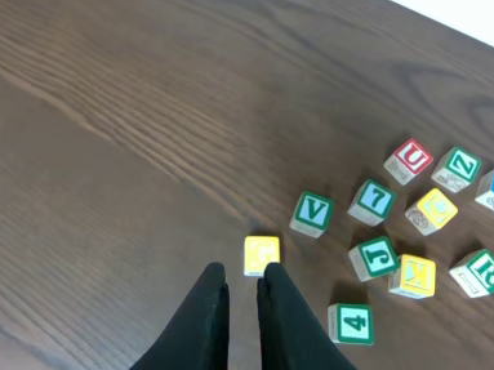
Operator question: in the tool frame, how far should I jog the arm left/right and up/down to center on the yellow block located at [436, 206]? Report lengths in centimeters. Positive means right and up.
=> (18.6, -15.9)
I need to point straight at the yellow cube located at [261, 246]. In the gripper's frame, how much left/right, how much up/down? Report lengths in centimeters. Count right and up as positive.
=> (1.9, -17.7)
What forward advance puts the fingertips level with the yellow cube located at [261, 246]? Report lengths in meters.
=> 0.220
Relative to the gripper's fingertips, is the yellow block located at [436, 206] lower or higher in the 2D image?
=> higher
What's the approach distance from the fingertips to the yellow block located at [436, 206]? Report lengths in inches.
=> 10.1
